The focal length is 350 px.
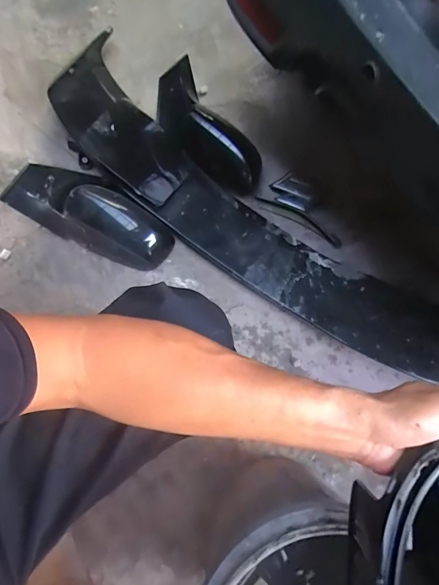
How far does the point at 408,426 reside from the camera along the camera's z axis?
27.8 cm

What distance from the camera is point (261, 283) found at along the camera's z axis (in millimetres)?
764

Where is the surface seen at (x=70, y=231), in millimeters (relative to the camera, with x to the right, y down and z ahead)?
(-314, -128, 741)

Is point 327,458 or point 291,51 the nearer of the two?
point 291,51

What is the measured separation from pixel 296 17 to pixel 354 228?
1.633ft

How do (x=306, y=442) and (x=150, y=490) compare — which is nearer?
(x=306, y=442)

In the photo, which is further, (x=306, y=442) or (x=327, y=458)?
(x=327, y=458)

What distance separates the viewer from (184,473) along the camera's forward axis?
723mm

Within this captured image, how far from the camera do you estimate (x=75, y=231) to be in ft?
2.409

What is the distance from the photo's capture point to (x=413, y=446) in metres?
0.284

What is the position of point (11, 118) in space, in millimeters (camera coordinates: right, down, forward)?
(-541, -452, 917)

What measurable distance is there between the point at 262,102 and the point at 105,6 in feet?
1.741

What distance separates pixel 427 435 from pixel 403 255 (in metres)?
0.674

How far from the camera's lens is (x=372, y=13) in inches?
16.71

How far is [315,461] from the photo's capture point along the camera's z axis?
0.707 m

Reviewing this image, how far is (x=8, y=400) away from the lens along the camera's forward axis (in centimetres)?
22.2

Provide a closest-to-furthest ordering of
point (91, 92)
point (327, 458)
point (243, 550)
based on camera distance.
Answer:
point (243, 550) < point (327, 458) < point (91, 92)

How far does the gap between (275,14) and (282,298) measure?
492 millimetres

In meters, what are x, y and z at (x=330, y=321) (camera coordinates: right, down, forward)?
(0.234, 0.062, 0.740)

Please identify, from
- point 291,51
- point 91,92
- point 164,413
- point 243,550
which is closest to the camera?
point 164,413

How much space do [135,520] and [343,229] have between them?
794 mm

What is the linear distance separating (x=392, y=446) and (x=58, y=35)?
124.6cm

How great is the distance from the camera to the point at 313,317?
2.454 ft
